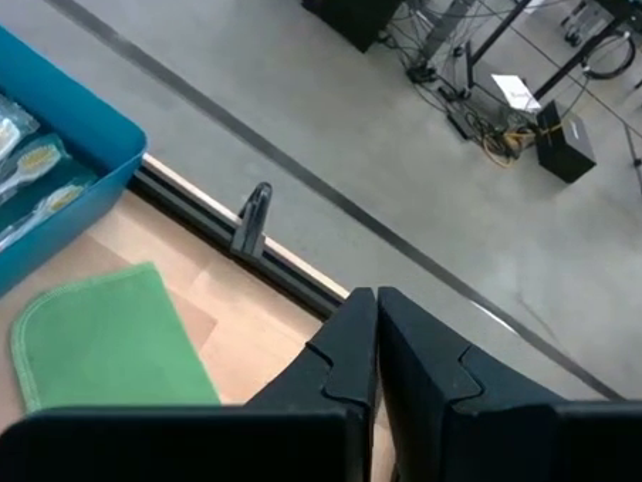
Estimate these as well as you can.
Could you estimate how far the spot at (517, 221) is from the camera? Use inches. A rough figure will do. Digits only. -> 94
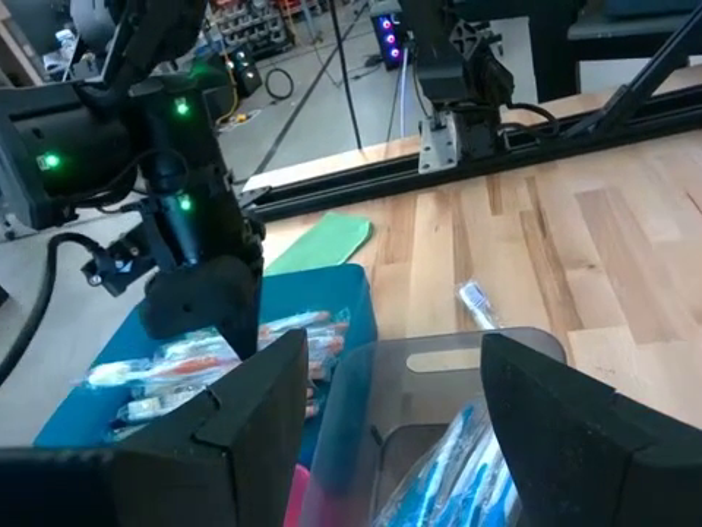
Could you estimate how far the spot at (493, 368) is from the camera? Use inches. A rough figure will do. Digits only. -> 4
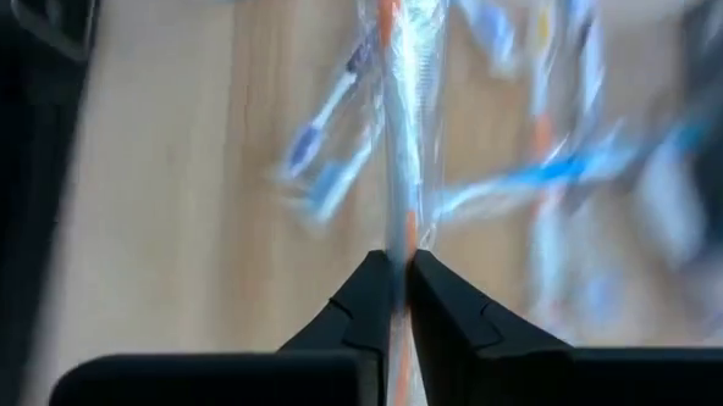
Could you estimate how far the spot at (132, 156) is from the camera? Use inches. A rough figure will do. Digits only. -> 8
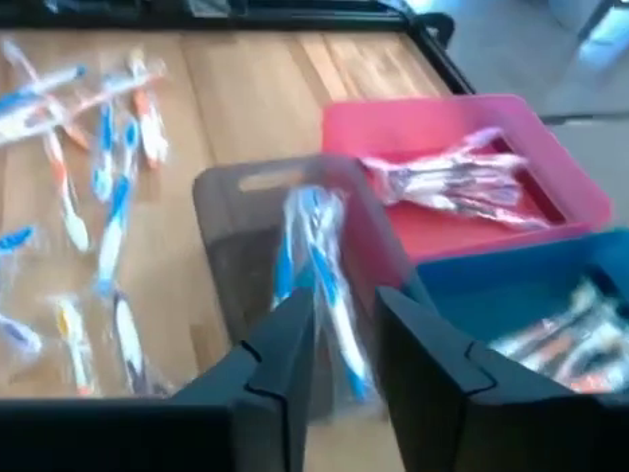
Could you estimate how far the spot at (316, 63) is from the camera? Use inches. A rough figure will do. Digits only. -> 23
